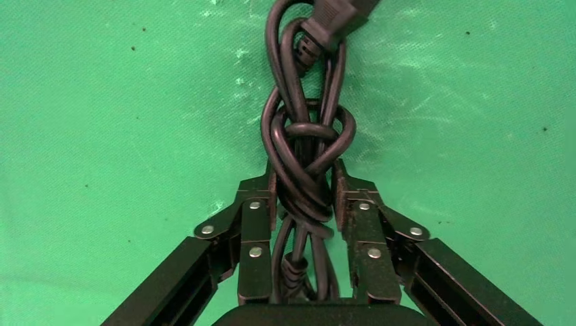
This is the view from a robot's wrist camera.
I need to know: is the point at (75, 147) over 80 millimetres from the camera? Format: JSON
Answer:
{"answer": true}
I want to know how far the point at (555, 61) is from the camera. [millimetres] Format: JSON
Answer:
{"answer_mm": 160}
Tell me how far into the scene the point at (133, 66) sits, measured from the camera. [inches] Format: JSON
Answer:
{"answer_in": 6.5}
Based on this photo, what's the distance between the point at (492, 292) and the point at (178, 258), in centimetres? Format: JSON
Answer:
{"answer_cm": 9.6}
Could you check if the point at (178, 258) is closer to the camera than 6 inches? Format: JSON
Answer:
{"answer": true}
